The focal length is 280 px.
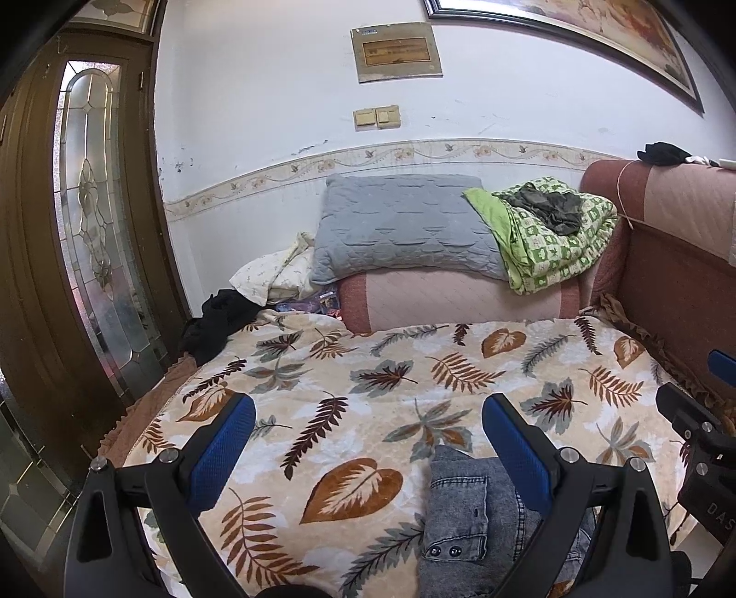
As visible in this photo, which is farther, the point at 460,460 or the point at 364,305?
the point at 364,305

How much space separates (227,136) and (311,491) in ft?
4.36

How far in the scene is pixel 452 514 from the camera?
0.878 feet

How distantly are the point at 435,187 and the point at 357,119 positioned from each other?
1.373 feet

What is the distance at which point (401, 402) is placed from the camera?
552mm

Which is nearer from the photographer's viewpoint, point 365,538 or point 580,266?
point 365,538

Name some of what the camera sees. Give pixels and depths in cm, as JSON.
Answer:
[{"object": "leaf-print blanket", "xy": [369, 395], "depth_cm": 58.5}]

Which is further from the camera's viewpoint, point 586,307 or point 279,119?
point 279,119

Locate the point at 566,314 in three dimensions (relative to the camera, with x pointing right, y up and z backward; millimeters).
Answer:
(652, 7, -759)

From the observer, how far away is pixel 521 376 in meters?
0.56

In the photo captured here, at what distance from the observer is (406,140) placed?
90.3 cm

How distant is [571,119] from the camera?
72.2 centimetres

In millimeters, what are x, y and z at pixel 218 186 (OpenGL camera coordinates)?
(-674, 590, -1058)

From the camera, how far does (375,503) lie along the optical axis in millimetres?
346

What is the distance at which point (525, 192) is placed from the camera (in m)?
0.78

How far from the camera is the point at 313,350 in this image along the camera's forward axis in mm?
764

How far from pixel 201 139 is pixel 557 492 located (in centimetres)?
151.4

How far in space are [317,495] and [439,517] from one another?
189mm
